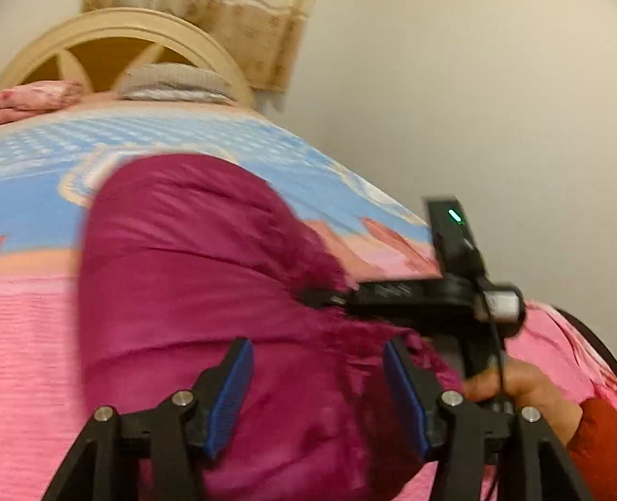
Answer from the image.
How far is the striped pillow seen at (176, 84) away from the spot at (316, 158)? Give it in centimetres. Number only. Answer: 92.1
How far is the spot at (392, 209) away from the spot at (340, 70)? Give it in centimetres. Number only. Answer: 164.9
How far is the spot at (456, 91) away from the spot at (133, 109)? Give it in centimetres. Number only. Answer: 146.7
How far is the spot at (297, 173) away from the spot at (374, 148)? Give it in centimetres. Number only. Answer: 121.3
